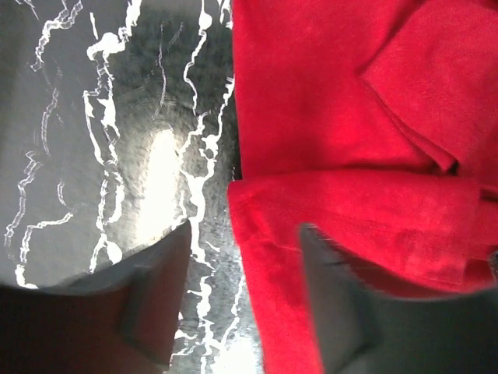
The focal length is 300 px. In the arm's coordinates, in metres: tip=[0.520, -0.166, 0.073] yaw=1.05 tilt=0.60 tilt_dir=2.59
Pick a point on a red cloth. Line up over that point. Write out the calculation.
Red cloth: pixel (366, 97)
Where the gripper would land: (245, 209)
Gap right in the picture: about 0.066 m
Gap up in the picture: about 0.064 m
Picture right, in the arm's axes = (cos(yaw), sin(yaw)) = (cos(1.05), sin(1.05)) = (0.498, 0.867)
Picture up, in the arm's axes = (-sin(yaw), cos(yaw)) = (-0.867, 0.498)
Move = gap right * picture right + gap up * picture up = 0.066 * (0.498, 0.867) + 0.064 * (-0.867, 0.498) = (-0.023, 0.089) m
Goal = tip + move = (0.520, -0.166) + (-0.023, 0.089) = (0.497, -0.077) m
Distance to move = sqrt((-0.023)^2 + 0.089^2) = 0.092 m
Lined up to begin with (within 0.02 m)? 0.092 >= 0.02, so no
